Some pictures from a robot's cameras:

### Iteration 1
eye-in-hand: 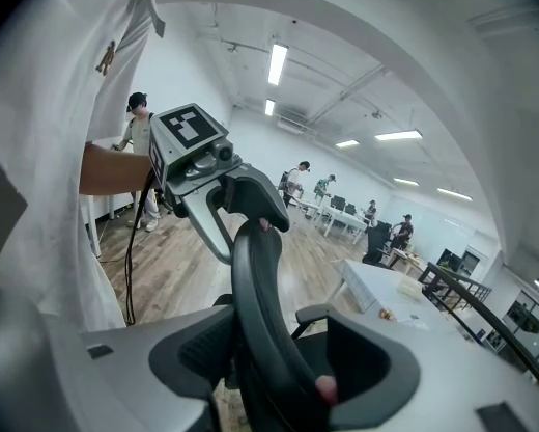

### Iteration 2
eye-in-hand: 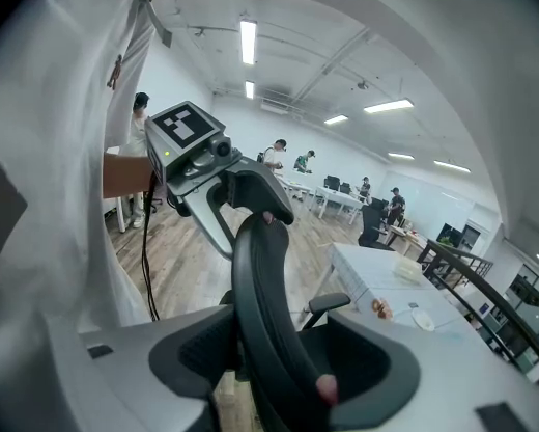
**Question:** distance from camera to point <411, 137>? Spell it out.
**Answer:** thirteen feet

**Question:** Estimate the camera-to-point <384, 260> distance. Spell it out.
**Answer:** three feet

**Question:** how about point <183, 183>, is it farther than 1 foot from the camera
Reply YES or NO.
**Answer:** NO

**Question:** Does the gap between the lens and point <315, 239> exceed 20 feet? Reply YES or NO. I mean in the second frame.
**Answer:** NO

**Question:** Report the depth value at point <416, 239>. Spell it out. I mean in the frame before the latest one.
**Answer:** fourteen feet

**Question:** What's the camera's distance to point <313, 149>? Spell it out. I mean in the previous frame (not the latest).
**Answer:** eighteen feet

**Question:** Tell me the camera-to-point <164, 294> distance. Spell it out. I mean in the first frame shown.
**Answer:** four feet

